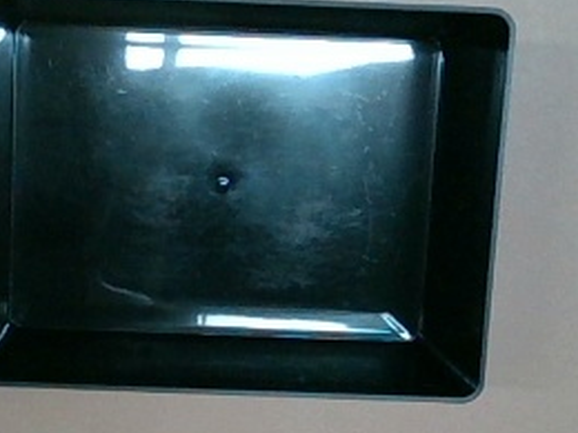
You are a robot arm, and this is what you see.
(1) Which one is farther, camera-wise: the surface at [243, 3] or the surface at [574, 318]? Tell me briefly.
Solution: The surface at [574, 318] lies farther out.
(2) Taking depth into account, what's the distance between the surface at [576, 38] and the surface at [321, 74]? Tell me briefly.
Solution: approx 18.1 centimeters
(3) Checking: how far is the surface at [158, 283] from my camera right now? Tell me briefly.
Solution: Roughly 61.5 centimeters.
(4) Using depth, how far is the surface at [521, 178] from the surface at [21, 136]? Tell me briefly.
Solution: Just about 35.7 centimeters.
(5) Need depth of the surface at [576, 38] from the camera. Tell me briefly.
Solution: The surface at [576, 38] sits about 63.4 centimeters away.
(6) Check: the surface at [21, 136] nearer than 38 centimeters to camera? True or false?
Solution: False.
(7) Estimate how far from the lens the surface at [321, 74] is. Tell me briefly.
Solution: 61.1 centimeters.
